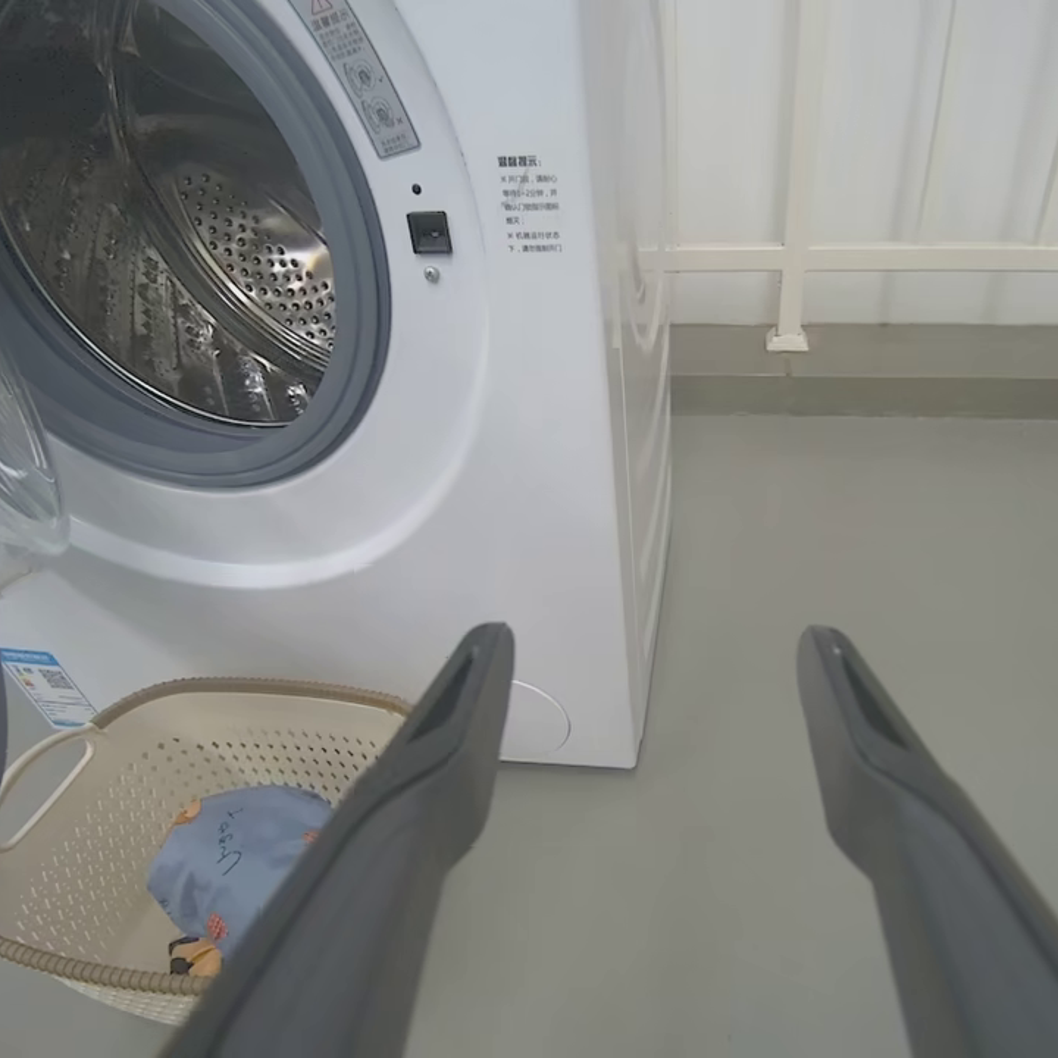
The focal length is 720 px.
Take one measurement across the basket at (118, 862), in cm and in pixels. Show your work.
Actual span ≈ 24.0 cm
Edge pixels: (40, 969), (254, 679)
Span in the image = √((254 − 40)² + (969 − 679)²) = 360 px
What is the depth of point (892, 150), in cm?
121.1
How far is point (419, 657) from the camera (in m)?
0.58
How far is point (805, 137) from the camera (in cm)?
110.9
